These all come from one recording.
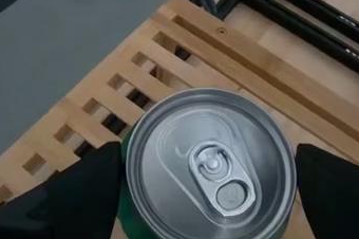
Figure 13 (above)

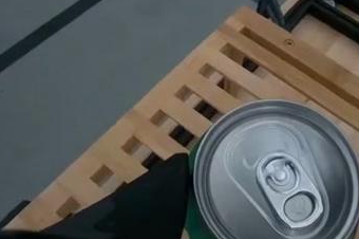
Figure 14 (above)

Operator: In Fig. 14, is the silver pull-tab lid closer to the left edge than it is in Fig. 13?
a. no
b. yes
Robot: a.
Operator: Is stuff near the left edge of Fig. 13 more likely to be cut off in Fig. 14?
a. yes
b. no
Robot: b.
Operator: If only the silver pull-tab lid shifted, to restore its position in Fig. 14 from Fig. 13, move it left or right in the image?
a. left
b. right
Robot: b.
